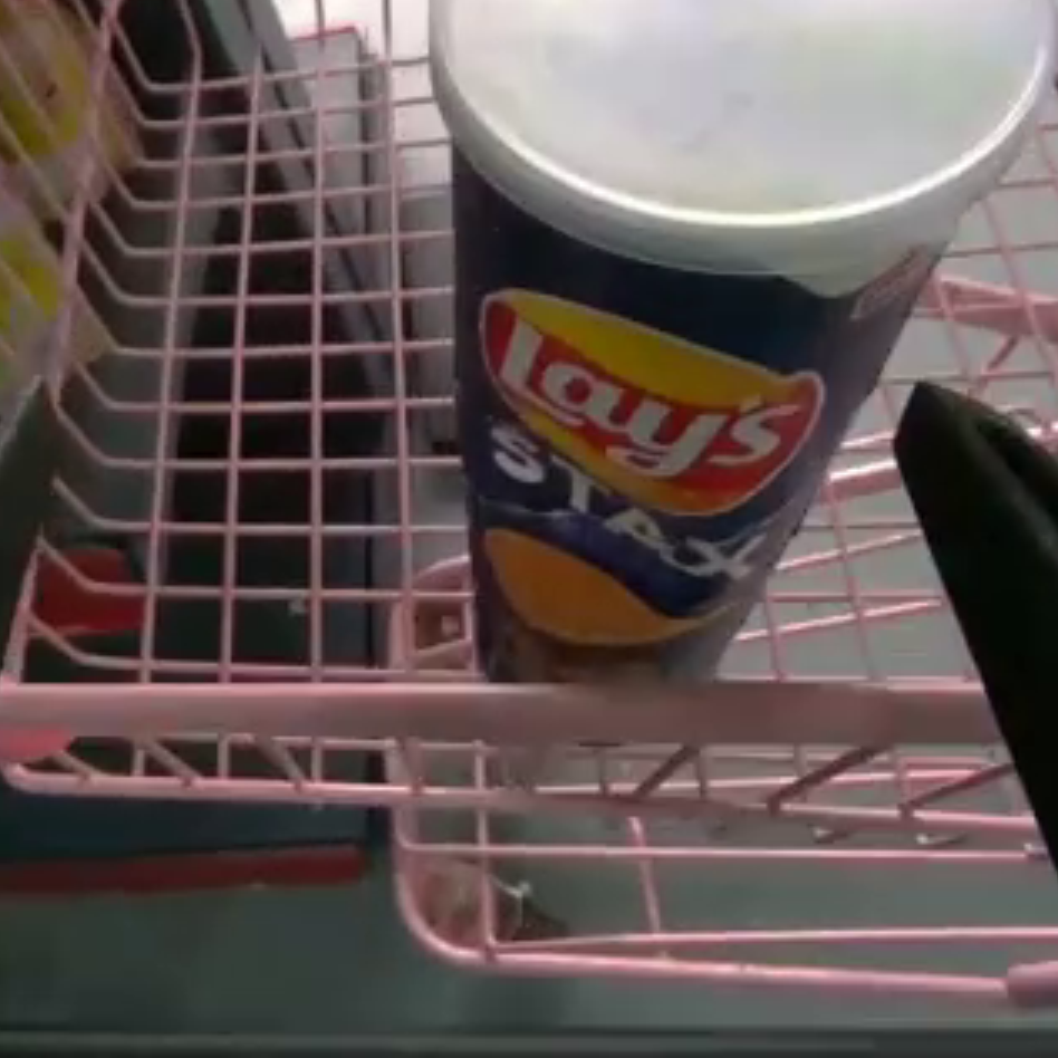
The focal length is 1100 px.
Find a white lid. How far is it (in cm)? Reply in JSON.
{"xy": [744, 25], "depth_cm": 12.1}
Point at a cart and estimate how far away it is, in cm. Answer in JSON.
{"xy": [751, 888], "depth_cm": 80.7}
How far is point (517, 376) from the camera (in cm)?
15.1
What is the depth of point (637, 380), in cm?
13.5
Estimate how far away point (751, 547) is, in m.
0.174
